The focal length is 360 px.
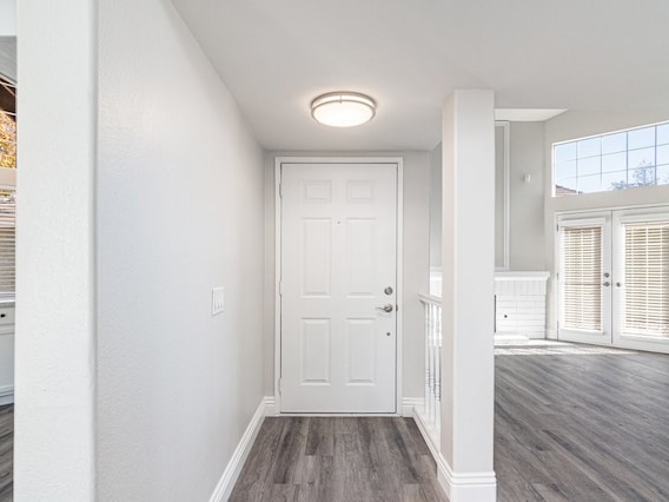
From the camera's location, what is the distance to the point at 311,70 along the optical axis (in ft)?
5.91

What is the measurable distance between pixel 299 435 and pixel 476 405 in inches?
55.4

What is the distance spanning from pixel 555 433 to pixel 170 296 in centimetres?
304

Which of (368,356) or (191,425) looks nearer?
(191,425)

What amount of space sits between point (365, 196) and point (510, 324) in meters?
4.48

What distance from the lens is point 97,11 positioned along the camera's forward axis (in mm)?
897

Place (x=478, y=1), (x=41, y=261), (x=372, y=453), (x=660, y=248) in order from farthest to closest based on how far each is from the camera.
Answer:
(x=660, y=248) → (x=372, y=453) → (x=478, y=1) → (x=41, y=261)

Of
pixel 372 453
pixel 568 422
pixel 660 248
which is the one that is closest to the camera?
pixel 372 453

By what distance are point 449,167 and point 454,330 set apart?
0.93 meters

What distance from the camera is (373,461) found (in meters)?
2.40

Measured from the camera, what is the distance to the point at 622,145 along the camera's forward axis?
573 centimetres

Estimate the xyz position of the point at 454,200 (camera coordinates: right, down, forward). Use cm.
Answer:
(66, -28, 203)

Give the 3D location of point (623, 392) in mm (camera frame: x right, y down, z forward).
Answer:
(2905, 1427, 3687)

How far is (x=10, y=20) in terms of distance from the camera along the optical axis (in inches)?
64.6

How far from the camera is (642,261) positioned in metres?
5.44

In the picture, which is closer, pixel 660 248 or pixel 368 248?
pixel 368 248

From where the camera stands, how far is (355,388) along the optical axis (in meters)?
3.12

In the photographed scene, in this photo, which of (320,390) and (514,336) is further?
(514,336)

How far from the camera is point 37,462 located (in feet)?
2.82

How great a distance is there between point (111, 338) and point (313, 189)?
92.8 inches

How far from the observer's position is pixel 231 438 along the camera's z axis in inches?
82.9

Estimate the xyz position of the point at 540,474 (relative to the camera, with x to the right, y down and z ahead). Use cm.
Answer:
(128, 139, 228)

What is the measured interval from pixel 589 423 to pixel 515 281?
11.3ft
